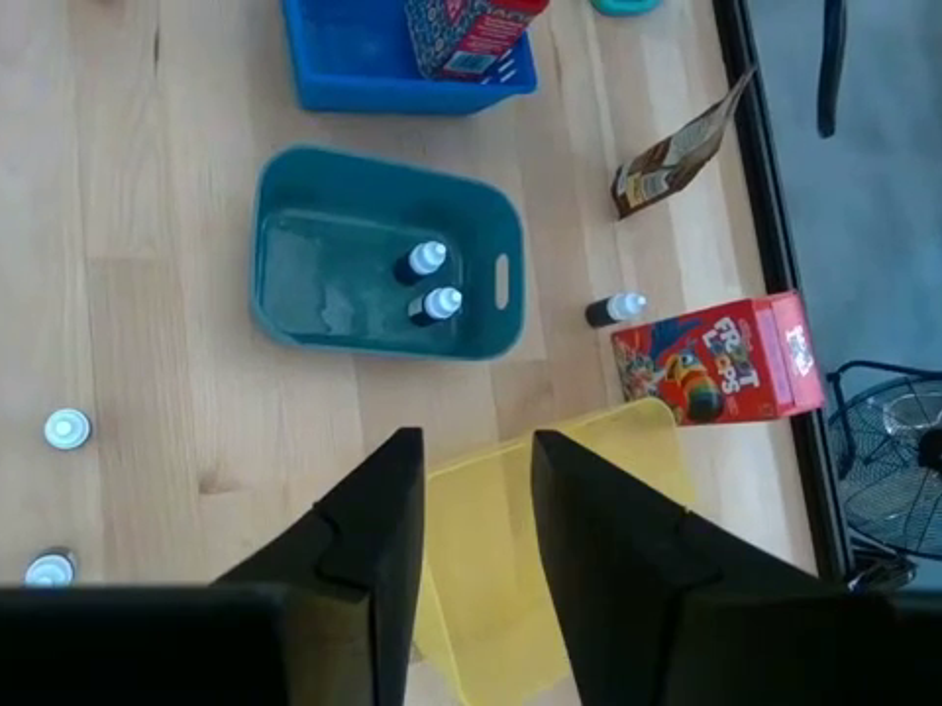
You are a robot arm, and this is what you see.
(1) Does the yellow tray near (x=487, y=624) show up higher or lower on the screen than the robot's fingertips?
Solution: The yellow tray near (x=487, y=624) is lower in the photo.
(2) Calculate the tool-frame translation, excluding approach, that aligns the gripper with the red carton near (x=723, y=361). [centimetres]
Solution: To center the red carton near (x=723, y=361) on the tool axis, the gripper moves 17.0 centimetres right and 8.7 centimetres down.
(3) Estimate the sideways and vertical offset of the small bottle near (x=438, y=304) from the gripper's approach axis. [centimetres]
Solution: It's 0.3 centimetres left and 5.0 centimetres down.
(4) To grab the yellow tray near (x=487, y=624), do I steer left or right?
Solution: Right.
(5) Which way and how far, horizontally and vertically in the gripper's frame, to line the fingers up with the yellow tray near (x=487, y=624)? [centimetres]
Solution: Move the gripper 2.8 centimetres right and 24.5 centimetres down.
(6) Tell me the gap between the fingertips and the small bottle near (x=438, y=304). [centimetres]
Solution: 26.6 centimetres from the fingertips.
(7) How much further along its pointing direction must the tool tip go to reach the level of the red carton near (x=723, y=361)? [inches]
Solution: Something like 10.4 inches.
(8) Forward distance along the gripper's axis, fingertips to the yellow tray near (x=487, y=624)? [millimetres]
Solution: Roughly 216 millimetres ahead of the tips.
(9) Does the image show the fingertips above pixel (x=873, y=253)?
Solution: No.
